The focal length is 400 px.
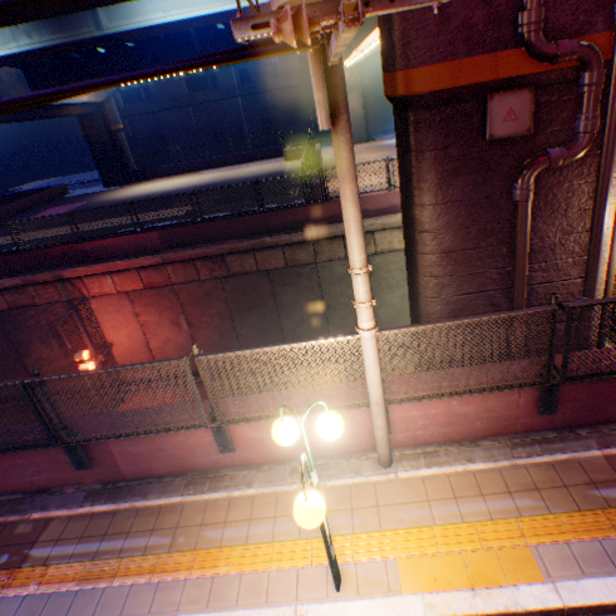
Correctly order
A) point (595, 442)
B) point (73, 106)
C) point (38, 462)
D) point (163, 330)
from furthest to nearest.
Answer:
point (73, 106) > point (163, 330) > point (38, 462) > point (595, 442)

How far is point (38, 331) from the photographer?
1813 cm

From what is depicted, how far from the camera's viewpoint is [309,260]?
16079 millimetres

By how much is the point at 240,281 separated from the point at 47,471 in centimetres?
1077

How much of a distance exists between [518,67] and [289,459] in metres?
6.36

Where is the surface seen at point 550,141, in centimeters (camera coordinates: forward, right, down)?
(536, 339, -234)

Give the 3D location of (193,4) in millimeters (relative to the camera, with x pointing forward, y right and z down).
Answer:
(12292, -3694, -9861)

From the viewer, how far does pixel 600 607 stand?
425cm

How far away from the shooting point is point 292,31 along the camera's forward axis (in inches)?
55.3

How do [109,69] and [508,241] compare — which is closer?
[508,241]

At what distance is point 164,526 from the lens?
19.3ft

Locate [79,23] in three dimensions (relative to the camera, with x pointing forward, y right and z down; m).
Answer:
(12.64, -7.52, -9.42)

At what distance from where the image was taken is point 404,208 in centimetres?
675

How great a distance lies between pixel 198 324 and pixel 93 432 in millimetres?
11635

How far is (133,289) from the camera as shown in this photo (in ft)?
55.5

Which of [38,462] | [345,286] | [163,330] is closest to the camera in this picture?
[38,462]

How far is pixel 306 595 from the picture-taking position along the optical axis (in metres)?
4.79

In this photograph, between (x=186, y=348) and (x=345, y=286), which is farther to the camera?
(x=186, y=348)

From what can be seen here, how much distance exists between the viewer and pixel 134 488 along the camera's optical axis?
6.48 metres

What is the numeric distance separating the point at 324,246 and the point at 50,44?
1163 cm

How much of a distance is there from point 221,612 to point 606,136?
7.48 metres

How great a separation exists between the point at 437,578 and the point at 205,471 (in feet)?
11.7
